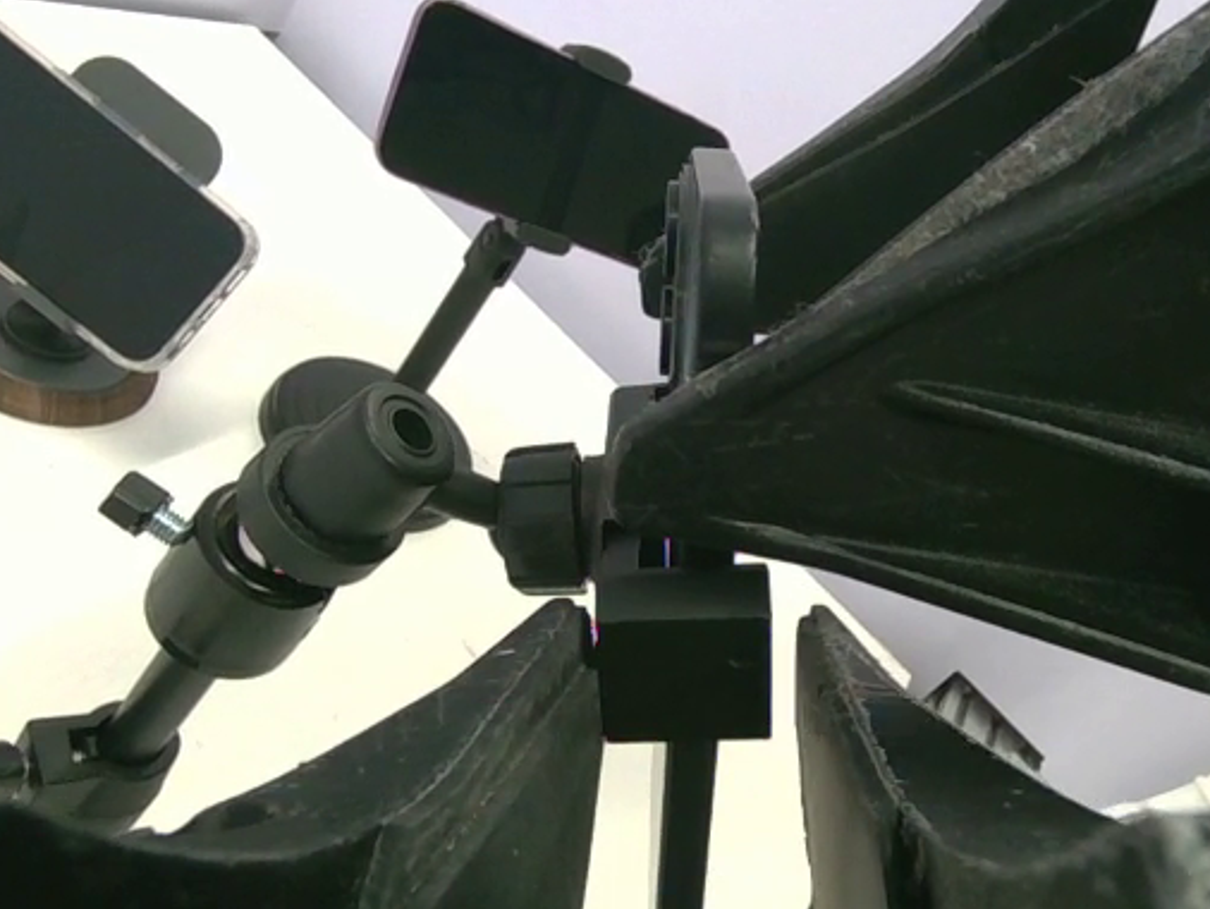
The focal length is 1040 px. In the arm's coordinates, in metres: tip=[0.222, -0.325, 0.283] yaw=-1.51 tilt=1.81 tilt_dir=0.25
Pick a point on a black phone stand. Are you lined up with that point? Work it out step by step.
Black phone stand: at (15, 362)
Spot straight below the gripper: (696, 619)
Offset right in the picture ≈ -0.184 m
Offset up in the picture ≈ 0.273 m
Picture right, in the arm's axes = (cos(yaw), sin(yaw)) = (cos(-1.51), sin(-1.51)) = (0.061, -0.998)
Picture up, in the arm's axes = (-sin(yaw), cos(yaw)) = (0.998, 0.061)
Move = offset right × picture right + offset up × picture up = -0.184 × (0.061, -0.998) + 0.273 × (0.998, 0.061) = (0.261, 0.200) m
Target = tip + move = (0.222, -0.325) + (0.261, 0.200) = (0.483, -0.125) m
Length of the move = √(0.261² + 0.200²) = 0.329 m
Lined up (within 0.02 m)? 0.329 ≥ 0.02, so no
